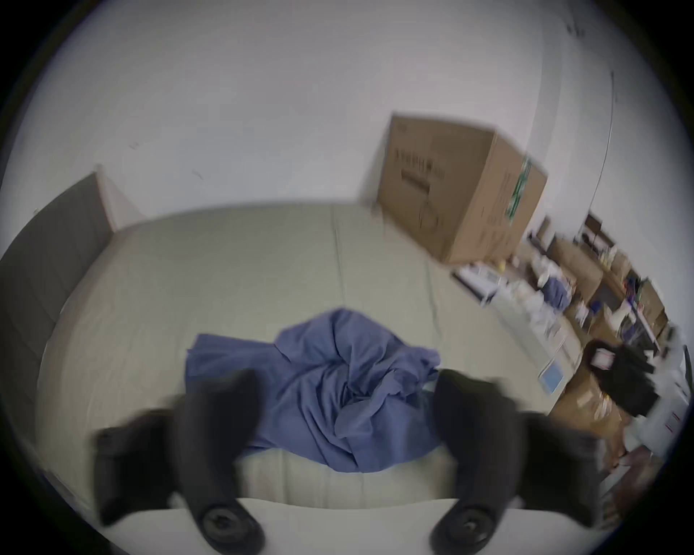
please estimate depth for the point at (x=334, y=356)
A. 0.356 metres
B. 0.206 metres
A
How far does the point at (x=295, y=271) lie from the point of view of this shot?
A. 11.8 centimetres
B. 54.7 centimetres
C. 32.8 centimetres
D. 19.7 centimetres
B
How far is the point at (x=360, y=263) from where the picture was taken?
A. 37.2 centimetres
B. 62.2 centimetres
B
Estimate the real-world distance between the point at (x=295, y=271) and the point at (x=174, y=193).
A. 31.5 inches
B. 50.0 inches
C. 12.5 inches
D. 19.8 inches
A
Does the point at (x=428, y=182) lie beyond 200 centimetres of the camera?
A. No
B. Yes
A
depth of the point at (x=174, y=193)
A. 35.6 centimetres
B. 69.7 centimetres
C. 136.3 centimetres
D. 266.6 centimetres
B
